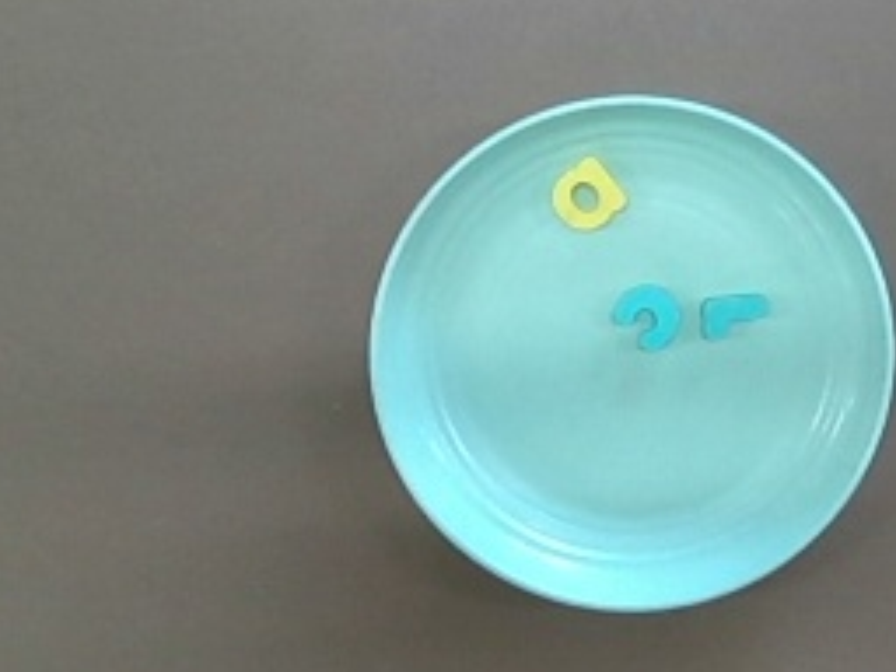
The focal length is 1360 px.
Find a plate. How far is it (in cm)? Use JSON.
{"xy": [631, 400], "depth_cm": 53.3}
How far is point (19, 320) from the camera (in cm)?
52.6
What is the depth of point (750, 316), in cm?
52.8
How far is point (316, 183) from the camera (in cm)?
52.5
